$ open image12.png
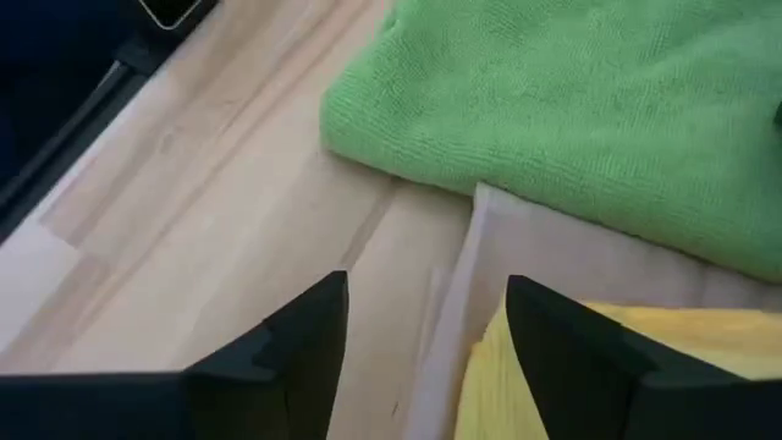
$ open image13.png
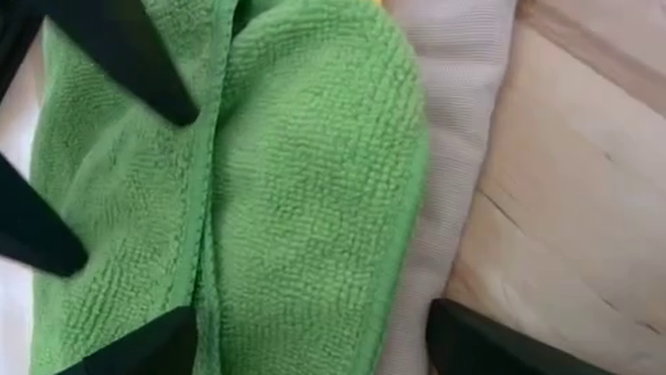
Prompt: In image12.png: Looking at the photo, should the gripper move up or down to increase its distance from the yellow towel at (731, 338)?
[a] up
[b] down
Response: a

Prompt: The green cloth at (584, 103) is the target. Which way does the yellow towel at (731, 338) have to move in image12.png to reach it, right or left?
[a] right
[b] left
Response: b

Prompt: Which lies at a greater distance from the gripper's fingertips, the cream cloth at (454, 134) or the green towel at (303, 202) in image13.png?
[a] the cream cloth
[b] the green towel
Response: a

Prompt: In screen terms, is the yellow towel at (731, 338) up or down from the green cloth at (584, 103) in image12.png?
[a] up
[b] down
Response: b

